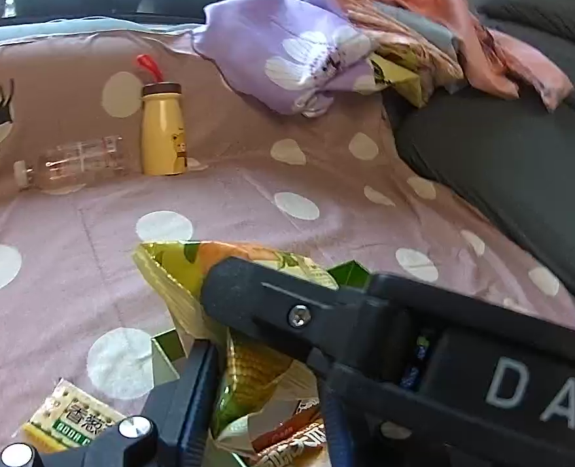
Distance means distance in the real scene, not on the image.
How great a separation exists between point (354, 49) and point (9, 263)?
2.043 ft

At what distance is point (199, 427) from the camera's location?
0.079 m

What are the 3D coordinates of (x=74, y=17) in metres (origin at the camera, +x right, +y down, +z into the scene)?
(-0.649, -0.679, 0.984)

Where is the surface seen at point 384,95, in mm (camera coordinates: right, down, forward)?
(228, -325, 886)

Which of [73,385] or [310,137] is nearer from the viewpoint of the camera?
[73,385]

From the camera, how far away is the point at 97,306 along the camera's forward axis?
1.110ft

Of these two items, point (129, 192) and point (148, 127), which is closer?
point (129, 192)

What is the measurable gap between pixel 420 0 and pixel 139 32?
0.618 m

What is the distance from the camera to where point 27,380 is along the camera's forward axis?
9.96 inches

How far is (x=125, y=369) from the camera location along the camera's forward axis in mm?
294

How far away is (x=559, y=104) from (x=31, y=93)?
1.020 meters

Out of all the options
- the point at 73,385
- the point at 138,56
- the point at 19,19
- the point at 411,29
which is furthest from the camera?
the point at 19,19

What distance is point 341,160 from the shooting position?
789mm

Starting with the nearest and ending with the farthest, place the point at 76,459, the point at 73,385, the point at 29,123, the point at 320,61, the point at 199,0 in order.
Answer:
the point at 76,459, the point at 73,385, the point at 29,123, the point at 320,61, the point at 199,0

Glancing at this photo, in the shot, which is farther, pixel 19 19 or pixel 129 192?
pixel 19 19

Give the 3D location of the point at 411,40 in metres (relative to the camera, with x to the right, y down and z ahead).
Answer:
(0.246, -0.381, 0.699)

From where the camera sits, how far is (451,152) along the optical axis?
2.679 ft

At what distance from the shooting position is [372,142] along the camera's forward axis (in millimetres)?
851

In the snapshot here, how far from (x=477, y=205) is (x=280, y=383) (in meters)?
0.789

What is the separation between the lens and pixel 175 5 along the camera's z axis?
1.197m

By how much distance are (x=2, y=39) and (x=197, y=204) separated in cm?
41.4

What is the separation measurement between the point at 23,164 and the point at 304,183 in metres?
0.440

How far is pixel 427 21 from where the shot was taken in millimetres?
728
